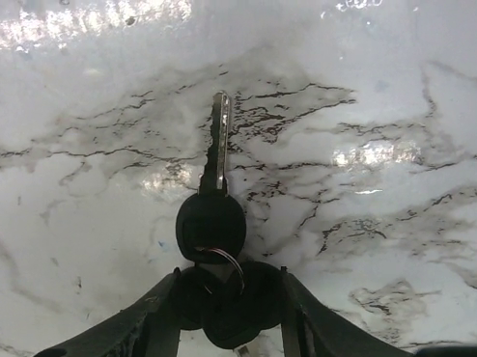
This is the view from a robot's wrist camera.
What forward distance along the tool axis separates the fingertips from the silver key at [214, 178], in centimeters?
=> 2.4
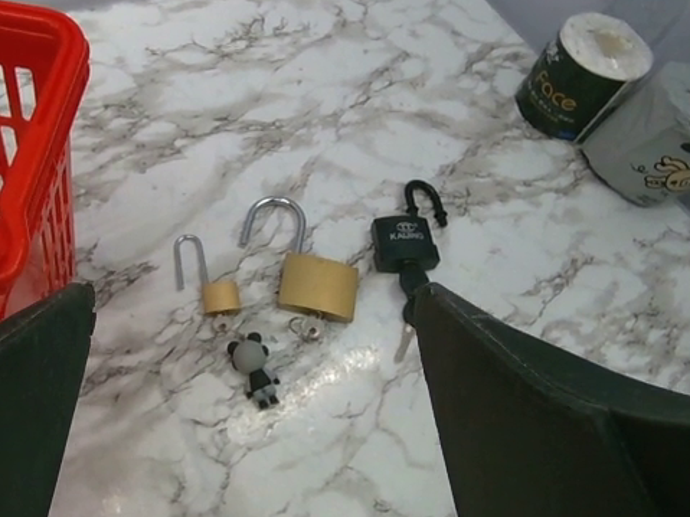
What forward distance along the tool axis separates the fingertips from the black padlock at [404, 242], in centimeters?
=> 23.7
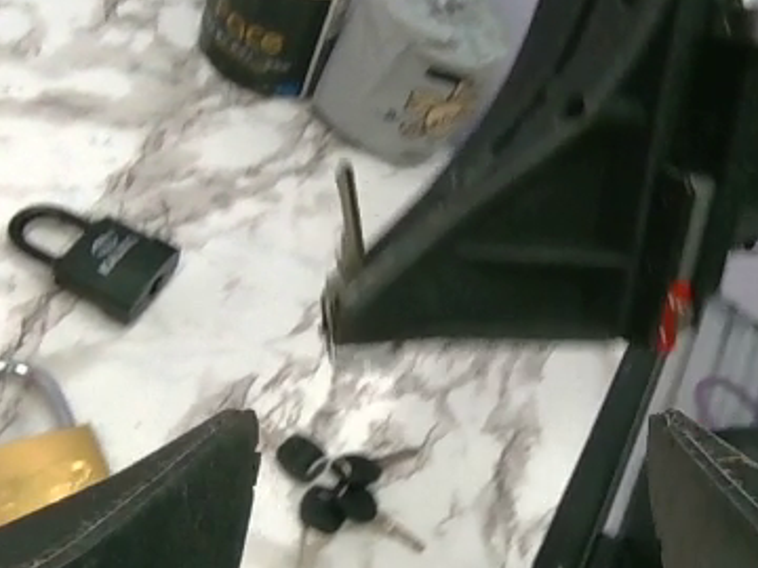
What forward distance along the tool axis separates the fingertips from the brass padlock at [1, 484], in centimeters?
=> 10.8
